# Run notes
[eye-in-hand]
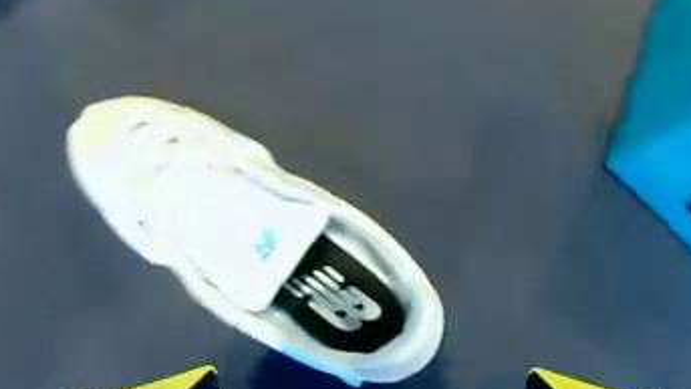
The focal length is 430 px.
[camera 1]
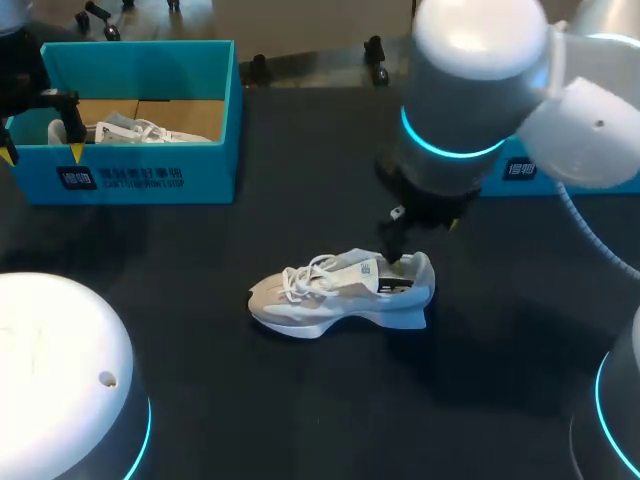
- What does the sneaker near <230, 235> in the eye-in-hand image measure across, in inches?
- 3.4 inches.
